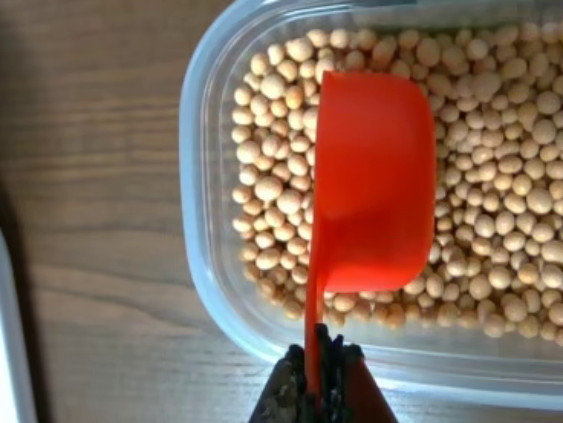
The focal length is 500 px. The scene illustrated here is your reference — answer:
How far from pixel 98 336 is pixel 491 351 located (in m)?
0.195

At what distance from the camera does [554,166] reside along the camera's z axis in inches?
5.65

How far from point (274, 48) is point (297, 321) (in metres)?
0.084

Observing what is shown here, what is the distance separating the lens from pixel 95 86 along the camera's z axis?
23.4cm

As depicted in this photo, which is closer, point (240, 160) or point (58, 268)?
point (240, 160)

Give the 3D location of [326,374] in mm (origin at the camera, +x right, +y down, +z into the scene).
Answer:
(8, 27, 83)

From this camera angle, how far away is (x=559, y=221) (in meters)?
0.145

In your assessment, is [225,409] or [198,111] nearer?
[198,111]

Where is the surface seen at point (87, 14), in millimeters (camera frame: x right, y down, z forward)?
(-88, -89, 229)

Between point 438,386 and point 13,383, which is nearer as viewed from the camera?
point 438,386

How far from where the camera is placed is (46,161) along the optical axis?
0.249m

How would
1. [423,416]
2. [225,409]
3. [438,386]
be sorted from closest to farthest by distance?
1. [438,386]
2. [423,416]
3. [225,409]

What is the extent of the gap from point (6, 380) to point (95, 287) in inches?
2.57

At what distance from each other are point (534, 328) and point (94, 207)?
7.83 inches

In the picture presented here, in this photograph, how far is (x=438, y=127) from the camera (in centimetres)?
15.2

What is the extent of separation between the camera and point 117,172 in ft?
0.784

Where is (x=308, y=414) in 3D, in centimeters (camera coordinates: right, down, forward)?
(0.4, 3.1, 7.6)

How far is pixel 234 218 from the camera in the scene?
0.520 feet

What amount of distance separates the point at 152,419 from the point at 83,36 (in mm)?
191

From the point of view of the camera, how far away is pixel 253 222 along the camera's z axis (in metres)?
0.161

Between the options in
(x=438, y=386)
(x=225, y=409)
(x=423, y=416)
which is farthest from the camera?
(x=225, y=409)

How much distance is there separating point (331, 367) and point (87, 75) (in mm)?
201

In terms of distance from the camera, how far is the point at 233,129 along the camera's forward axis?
0.504 feet
